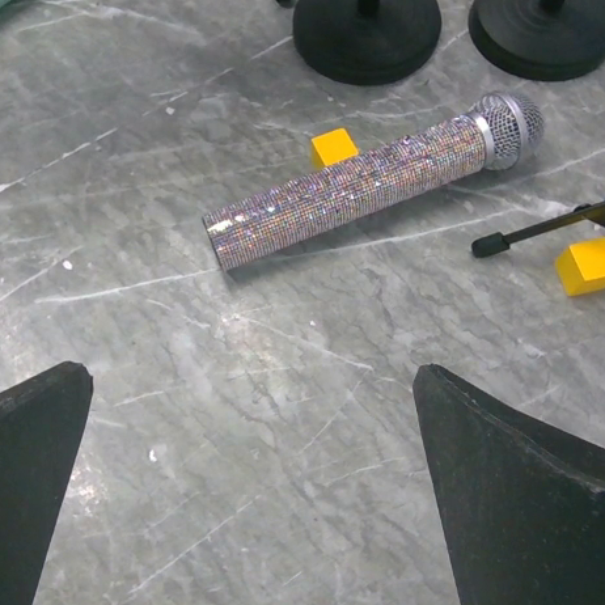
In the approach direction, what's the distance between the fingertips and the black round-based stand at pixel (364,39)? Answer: In the pointing direction, the distance still to close between the jaws and the black round-based stand at pixel (364,39) is 13.7 inches.
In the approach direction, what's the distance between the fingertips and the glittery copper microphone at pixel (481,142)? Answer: In the pointing direction, the distance still to close between the jaws and the glittery copper microphone at pixel (481,142) is 9.1 inches.
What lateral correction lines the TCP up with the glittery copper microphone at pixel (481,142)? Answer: The side-to-side move that centers the gripper on the glittery copper microphone at pixel (481,142) is 5.5 inches to the right.
